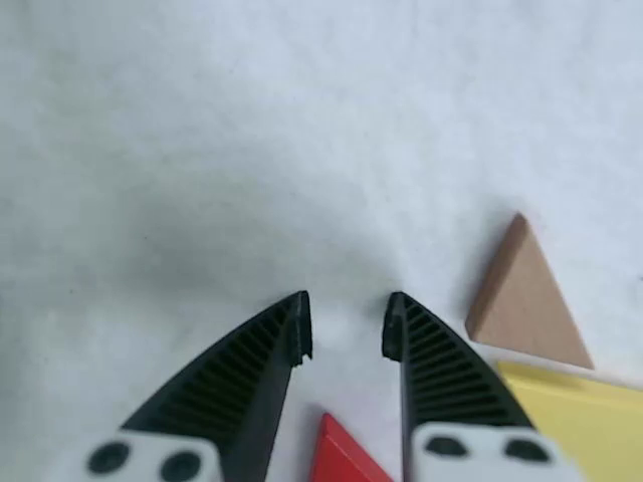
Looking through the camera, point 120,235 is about 0.117 metres away.
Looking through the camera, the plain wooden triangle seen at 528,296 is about 0.108 metres away.
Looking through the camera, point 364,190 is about 0.108 metres away.
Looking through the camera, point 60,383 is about 0.141 metres away.
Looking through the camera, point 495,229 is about 0.110 metres away.
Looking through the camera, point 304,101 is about 0.100 metres away.
